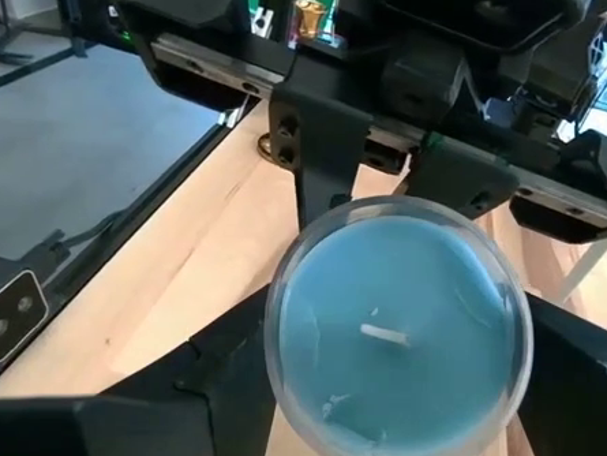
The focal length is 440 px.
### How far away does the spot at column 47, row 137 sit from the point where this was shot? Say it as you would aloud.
one hundred ninety-four centimetres

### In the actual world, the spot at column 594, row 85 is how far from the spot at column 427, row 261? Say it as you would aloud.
fifty-two centimetres

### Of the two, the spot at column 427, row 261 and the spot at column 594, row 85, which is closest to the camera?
the spot at column 427, row 261

